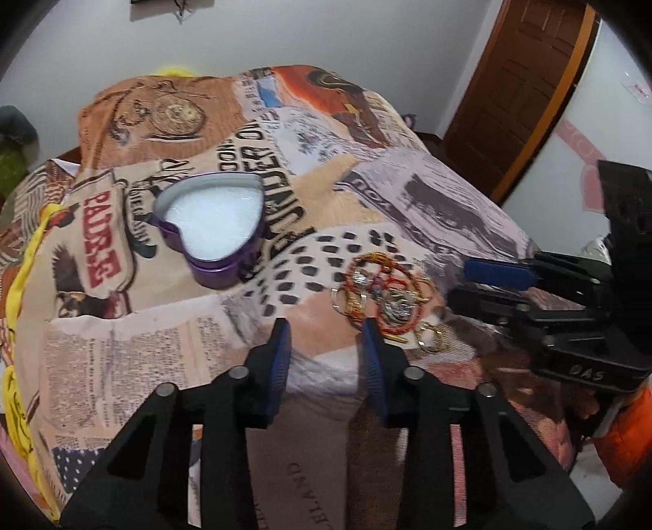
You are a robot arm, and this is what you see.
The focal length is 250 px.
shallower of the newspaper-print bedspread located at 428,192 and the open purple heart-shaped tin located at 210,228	The open purple heart-shaped tin
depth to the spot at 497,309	11.2 cm
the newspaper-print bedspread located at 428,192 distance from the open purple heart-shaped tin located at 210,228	24.9 cm
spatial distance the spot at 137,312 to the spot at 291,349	13.6 cm
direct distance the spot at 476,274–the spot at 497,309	5.3 cm
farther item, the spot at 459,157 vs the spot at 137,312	The spot at 459,157
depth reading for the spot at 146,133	32.3 cm
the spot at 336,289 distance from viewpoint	15.2 cm
